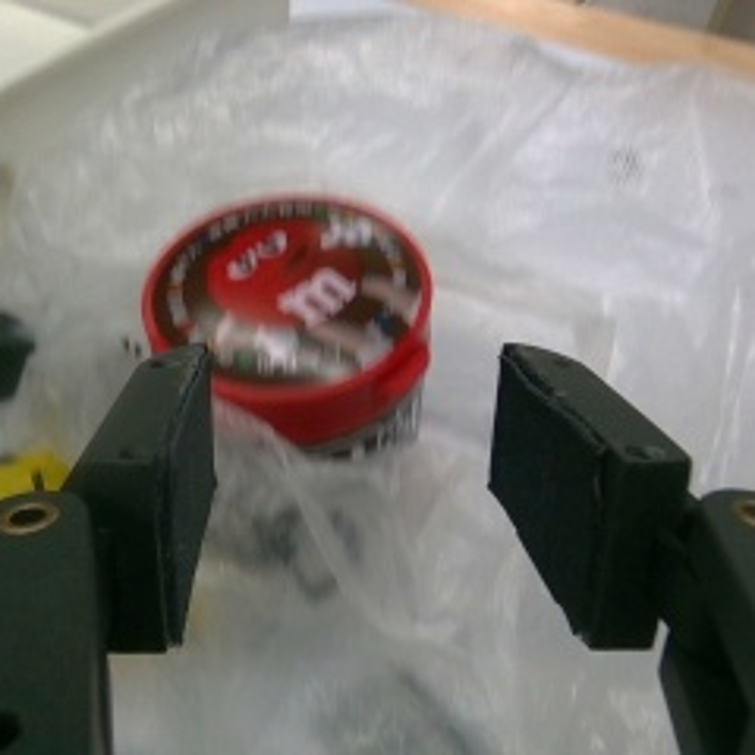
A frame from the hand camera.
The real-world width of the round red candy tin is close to 6.1cm.
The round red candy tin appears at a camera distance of 14.8cm.
